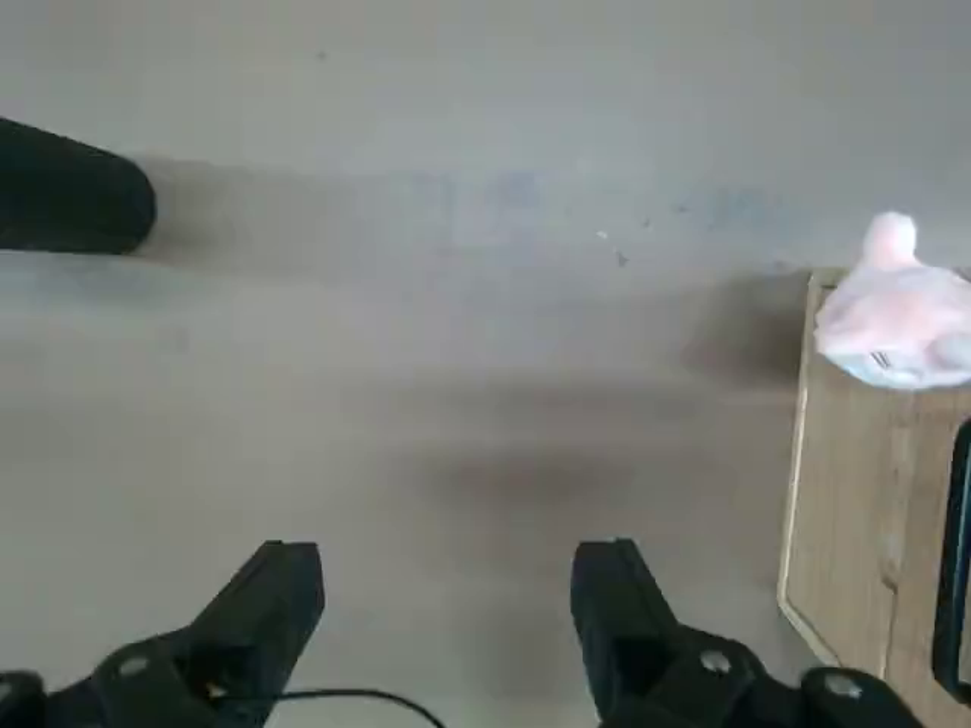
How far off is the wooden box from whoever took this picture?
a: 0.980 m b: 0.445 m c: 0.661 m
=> b
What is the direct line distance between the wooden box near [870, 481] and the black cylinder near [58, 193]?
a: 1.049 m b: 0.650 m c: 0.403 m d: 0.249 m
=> b
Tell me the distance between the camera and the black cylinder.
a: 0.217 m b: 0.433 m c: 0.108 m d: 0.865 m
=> b
